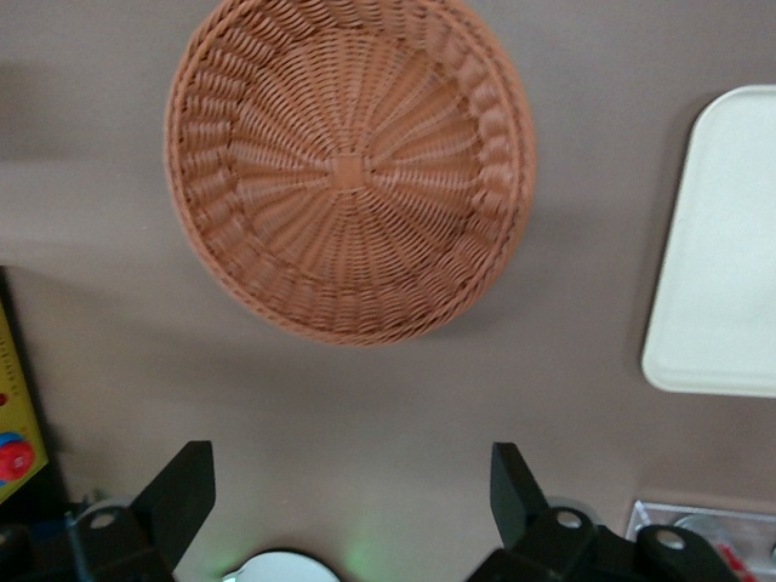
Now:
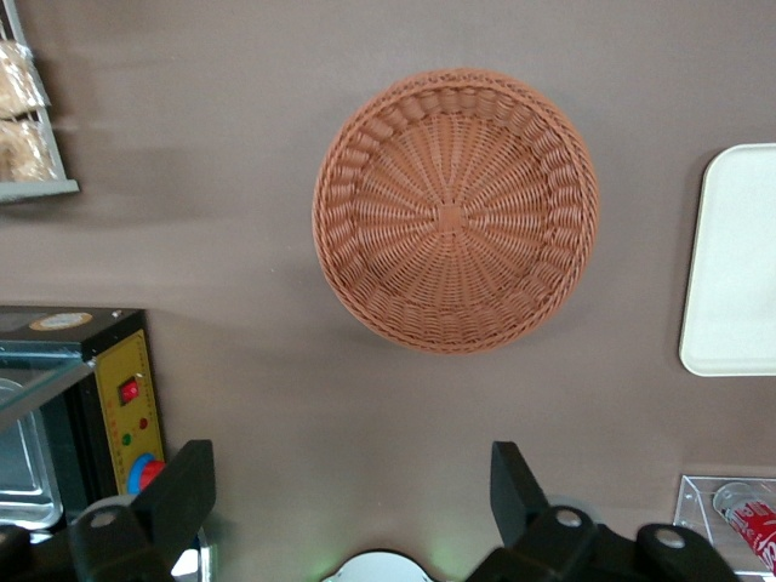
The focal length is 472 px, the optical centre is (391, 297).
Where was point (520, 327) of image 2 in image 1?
[431, 318]
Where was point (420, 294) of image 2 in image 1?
[317, 267]
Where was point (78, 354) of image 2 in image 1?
out of view
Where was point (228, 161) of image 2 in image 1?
[77, 86]
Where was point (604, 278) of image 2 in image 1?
[551, 260]
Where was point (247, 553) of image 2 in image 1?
hidden
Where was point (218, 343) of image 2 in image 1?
[91, 311]
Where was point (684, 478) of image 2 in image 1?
[636, 506]
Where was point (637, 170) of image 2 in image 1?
[601, 118]
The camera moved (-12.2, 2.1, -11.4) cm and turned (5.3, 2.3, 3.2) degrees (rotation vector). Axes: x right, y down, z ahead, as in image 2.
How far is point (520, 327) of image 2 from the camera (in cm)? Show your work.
In image 1: (431, 318)
Lens distortion: small
Without the rotation = (431, 318) rotated by (-5.3, -2.3, -3.2) degrees = (415, 360)
Disparity in x = 415 - 520 = -105 px
Pixels from centre = 415 - 391 = 24 px
Depth = (focal length × move right - pixels from centre × move ahead) / disparity = (472 × (-12.2) - 24 × (-11.4)) / (-105) = (-5758.4 - (-273.6)) / (-105) = -5484.8 / (-105) = 52.2 cm
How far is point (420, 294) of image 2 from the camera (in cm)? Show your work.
In image 1: (317, 267)
Lens distortion: small
Without the rotation = (317, 267) rotated by (-5.3, -2.3, -3.2) degrees = (297, 315)
Disparity in x = 297 - 420 = -123 px
Pixels from centre = 297 - 391 = -94 px
Depth = (focal length × move right - pixels from centre × move ahead) / disparity = (472 × (-12.2) - (-94) × (-11.4)) / (-123) = (-5758.4 - 1071.6) / (-123) = -6830 / (-123) = 55.5 cm
